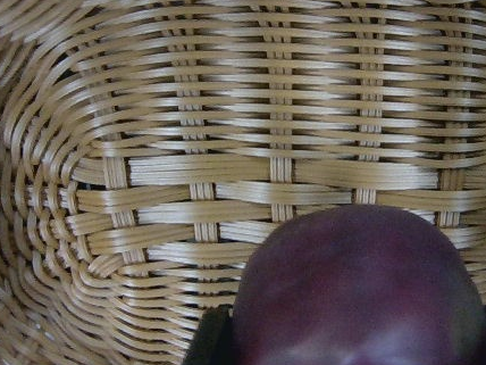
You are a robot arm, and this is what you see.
Operator: If the photo were flipped horizontally, which side would the dark purple apple be on, right or left?
Robot: Left.
Operator: If only the right half of the picture were kept, would the dark purple apple be cropped out?
Robot: No.
